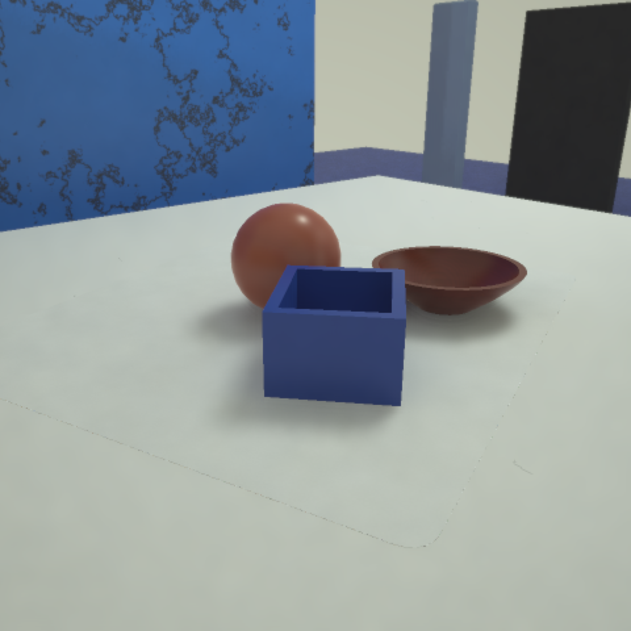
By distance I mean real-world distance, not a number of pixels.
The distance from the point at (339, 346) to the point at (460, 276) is 7.1 in.
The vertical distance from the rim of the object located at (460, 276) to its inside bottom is 0.9 in.
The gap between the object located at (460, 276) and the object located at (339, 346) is 0.9 in.
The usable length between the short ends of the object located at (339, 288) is 2.4 in.
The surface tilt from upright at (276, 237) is 38°.
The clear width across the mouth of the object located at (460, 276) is 3.5 in.
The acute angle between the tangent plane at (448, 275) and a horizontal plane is 39°.
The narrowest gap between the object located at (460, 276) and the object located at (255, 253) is 0.8 in.
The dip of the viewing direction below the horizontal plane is 21°.
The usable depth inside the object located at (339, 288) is 1.5 in.
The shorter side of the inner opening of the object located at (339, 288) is 2.0 in.
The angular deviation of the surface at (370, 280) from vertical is 0°.
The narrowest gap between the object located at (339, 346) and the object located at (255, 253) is 0.3 in.
